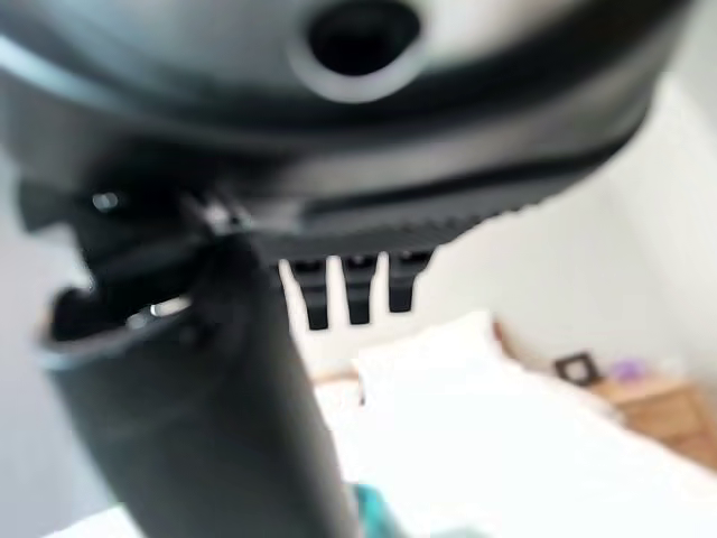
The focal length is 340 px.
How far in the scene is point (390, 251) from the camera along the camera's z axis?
0.088 m

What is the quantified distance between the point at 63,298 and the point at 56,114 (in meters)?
0.033

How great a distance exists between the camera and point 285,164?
5.3cm

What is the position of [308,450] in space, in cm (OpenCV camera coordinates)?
(-1.1, 3.8, 7.5)

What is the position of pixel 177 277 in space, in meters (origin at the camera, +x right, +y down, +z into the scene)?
(-0.033, -0.001, 0.063)

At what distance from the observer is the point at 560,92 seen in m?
0.049

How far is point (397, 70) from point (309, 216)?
2.7cm

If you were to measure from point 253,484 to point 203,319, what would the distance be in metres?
0.036

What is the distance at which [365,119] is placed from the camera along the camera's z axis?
5.0 cm

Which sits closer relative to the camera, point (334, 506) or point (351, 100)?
point (351, 100)

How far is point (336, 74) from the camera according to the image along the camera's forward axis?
47mm

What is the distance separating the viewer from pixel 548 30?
0.148 ft

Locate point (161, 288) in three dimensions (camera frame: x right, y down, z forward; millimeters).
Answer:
(-37, 1, 64)

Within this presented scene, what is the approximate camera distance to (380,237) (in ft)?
0.267

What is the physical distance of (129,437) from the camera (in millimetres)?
57

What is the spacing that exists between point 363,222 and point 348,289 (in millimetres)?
73

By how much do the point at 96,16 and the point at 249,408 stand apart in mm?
61

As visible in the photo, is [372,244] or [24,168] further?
[372,244]

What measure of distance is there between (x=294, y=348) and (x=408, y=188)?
0.137ft

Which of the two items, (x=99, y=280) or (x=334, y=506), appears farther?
(x=334, y=506)

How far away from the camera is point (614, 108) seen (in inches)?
2.05
